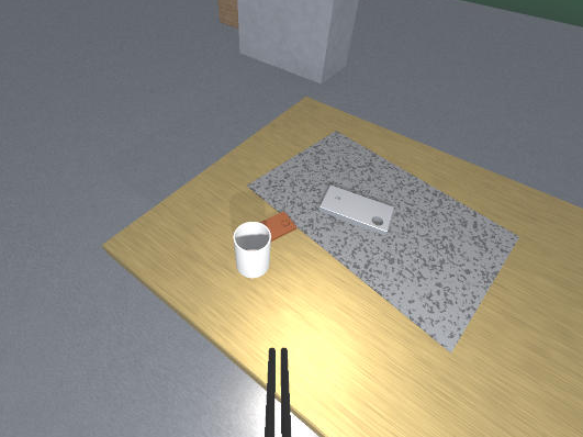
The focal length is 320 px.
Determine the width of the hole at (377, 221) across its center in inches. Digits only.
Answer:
0.9
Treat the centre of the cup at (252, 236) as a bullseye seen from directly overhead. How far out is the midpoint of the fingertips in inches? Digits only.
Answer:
9.3
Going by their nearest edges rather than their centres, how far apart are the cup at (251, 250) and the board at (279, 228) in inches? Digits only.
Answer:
0.6
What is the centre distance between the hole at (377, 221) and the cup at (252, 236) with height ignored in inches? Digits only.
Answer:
9.6
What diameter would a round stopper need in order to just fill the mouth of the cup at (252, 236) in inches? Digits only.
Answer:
2.1
